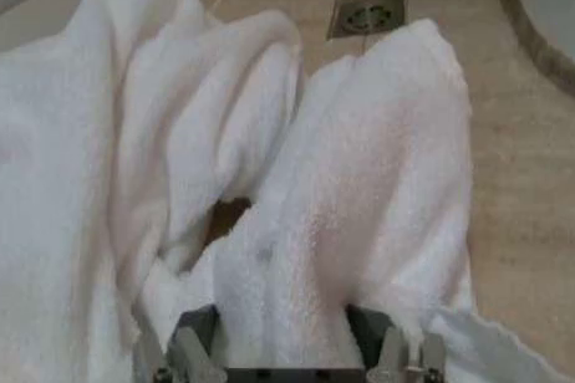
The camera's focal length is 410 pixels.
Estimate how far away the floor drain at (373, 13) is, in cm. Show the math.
Physical span: about 9.7 cm
Edges: (331, 20), (404, 8)
Apparent span = sqrt((404 - 331)^2 + (20 - 8)^2) = 74 px
Depth = focal length * physical span / apparent span = 410 * 9.7 / 74 = 53.7 cm
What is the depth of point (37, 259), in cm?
25.3
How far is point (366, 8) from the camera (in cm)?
55.6
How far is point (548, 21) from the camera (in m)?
0.369
